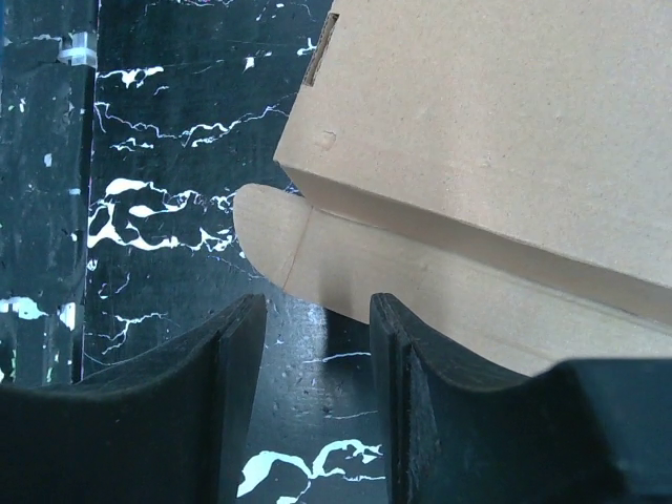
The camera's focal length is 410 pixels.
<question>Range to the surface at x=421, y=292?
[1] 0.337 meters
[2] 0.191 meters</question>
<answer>[2]</answer>
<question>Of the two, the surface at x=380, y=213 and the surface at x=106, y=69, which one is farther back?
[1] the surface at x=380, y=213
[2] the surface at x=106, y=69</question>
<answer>[2]</answer>
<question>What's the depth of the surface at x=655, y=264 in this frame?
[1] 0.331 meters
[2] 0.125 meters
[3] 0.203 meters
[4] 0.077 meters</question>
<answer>[2]</answer>
